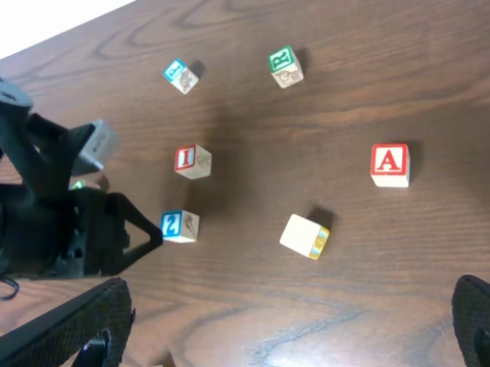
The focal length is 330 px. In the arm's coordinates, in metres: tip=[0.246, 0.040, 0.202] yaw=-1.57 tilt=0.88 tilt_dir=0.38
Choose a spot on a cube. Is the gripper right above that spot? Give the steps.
Cube: at (304, 236)
Where the gripper would land: (391, 309)
Offset right in the image ~ -0.065 m
Offset up in the image ~ 0.062 m
Image right, in the arm's axes = (cos(yaw), sin(yaw)) = (cos(-1.57), sin(-1.57)) = (0.001, -1.000)
Image up, in the arm's axes = (-sin(yaw), cos(yaw)) = (1.000, 0.001)
Move = offset right * image right + offset up * image up = -0.065 * (0.001, -1.000) + 0.062 * (1.000, 0.001) = (0.062, 0.065) m
Goal = tip + move = (0.246, 0.040) + (0.062, 0.065) = (0.308, 0.105) m
Distance to move = sqrt(0.062**2 + 0.065**2) = 0.090 m
Lined up (within 0.02 m)? 0.090 >= 0.02, so no
